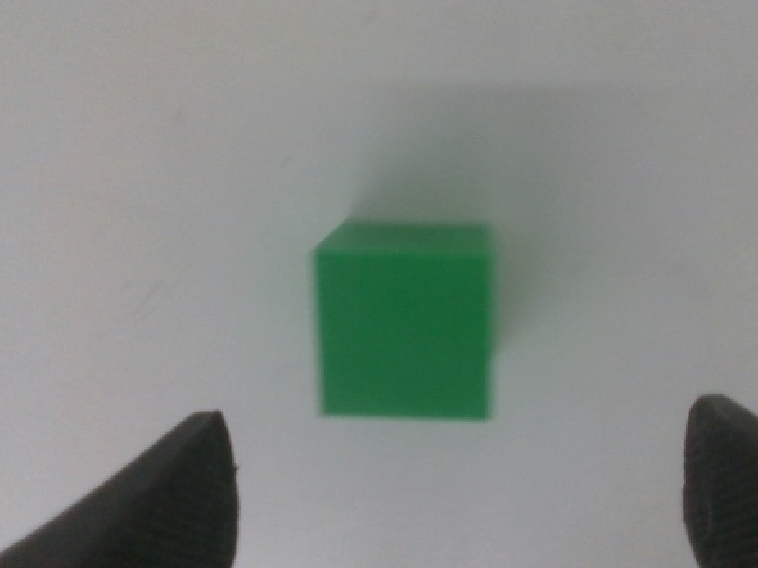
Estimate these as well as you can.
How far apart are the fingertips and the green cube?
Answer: about 3.4 inches
